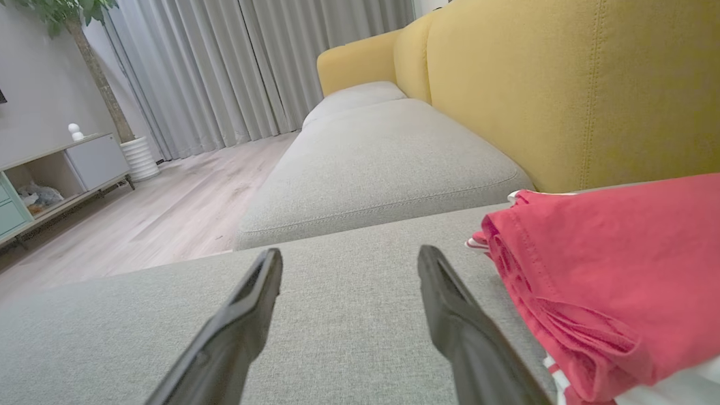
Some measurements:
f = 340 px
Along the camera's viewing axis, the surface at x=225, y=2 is 320 centimetres out.
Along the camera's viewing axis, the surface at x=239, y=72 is 343 centimetres out.
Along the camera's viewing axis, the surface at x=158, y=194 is 239 centimetres out.
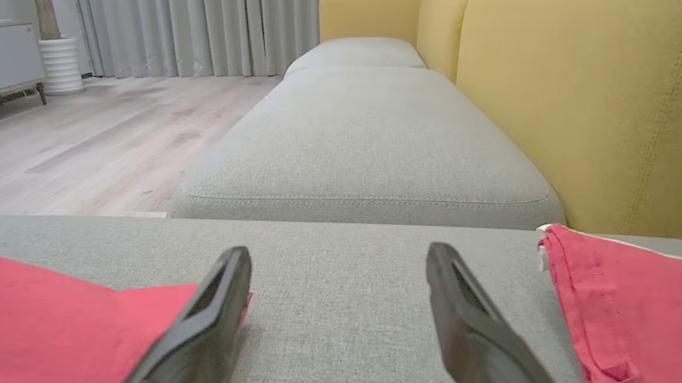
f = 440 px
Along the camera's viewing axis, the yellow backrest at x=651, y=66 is 48 centimetres out.
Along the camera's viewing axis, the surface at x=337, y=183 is 59 centimetres out.
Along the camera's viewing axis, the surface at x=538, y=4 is 81 centimetres out.
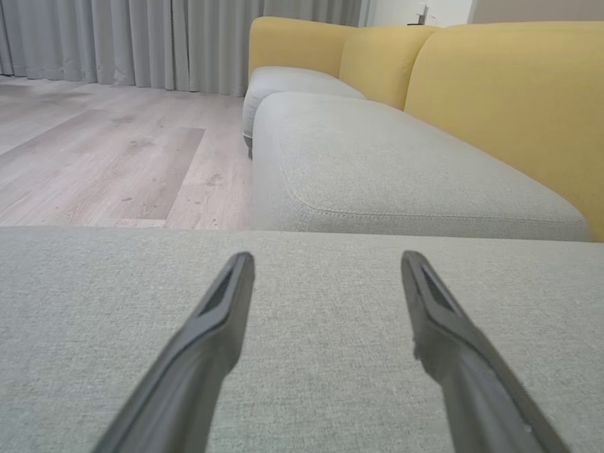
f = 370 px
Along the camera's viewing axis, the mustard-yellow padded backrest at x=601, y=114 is 65 centimetres out.
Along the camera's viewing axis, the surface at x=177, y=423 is 6 centimetres out.
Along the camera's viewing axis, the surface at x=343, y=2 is 321 centimetres out.
